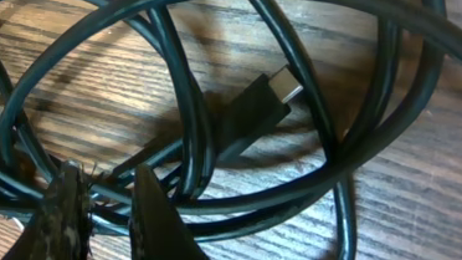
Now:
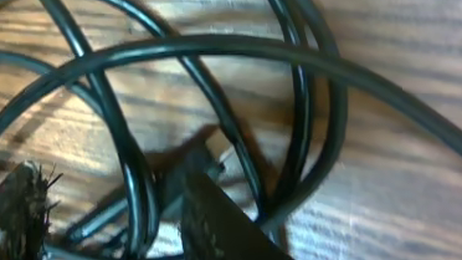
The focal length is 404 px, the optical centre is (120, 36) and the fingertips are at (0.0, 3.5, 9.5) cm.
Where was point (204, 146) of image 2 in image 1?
[268, 88]
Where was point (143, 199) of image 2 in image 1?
[200, 144]
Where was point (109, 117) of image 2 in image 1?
[170, 57]
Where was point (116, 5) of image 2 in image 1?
out of view
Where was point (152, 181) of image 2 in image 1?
[210, 124]
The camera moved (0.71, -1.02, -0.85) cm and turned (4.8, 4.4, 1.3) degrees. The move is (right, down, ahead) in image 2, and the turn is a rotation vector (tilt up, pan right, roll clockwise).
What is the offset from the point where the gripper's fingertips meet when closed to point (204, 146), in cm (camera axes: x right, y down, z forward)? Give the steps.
In image 1: (268, 88)
Lens distortion: small
Without the rotation = (268, 88) rotated by (-4.8, -4.4, -1.3) degrees = (237, 118)
Disparity in x = 237 - 204 = 33 px
Pixels from centre = 237 - 120 = 117 px
Depth = (focal length × move right - pixels from centre × move ahead) / disparity = (404 × 0.71 - 117 × (-0.85)) / 33 = (286.84 - (-99.45)) / 33 = 386.29 / 33 = 11.7 cm
Right of the camera = (x - centre x) × depth / focal length = (204 - 120) × 11.7 / 404 = 2.4 cm
Down from the camera = (y - centre y) × depth / focal length = (146 - 36) × 11.7 / 404 = 3.2 cm
From the fingertips = (right, down, depth) - fingertips = (2.4, 3.2, 11.7) - (0.0, 3.5, 9.5) = (2.4, -0.3, 2.2) cm
Between the fingers? no
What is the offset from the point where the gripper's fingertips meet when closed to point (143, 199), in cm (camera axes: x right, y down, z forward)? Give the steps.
In image 1: (200, 144)
Lens distortion: small
Without the rotation = (200, 144) rotated by (-4.8, -4.4, -1.3) degrees = (173, 178)
Disparity in x = 173 - 143 = 30 px
Pixels from centre = 173 - 120 = 53 px
Depth = (focal length × move right - pixels from centre × move ahead) / disparity = (404 × 0.71 - 53 × (-0.85)) / 30 = (286.84 - (-45.05)) / 30 = 331.89 / 30 = 11.1 cm
Right of the camera = (x - centre x) × depth / focal length = (143 - 120) × 11.1 / 404 = 0.6 cm
Down from the camera = (y - centre y) × depth / focal length = (199 - 36) × 11.1 / 404 = 4.5 cm
From the fingertips = (right, down, depth) - fingertips = (0.6, 4.5, 11.1) - (0.0, 3.5, 9.5) = (0.6, 1.0, 1.6) cm
Between the fingers? maybe
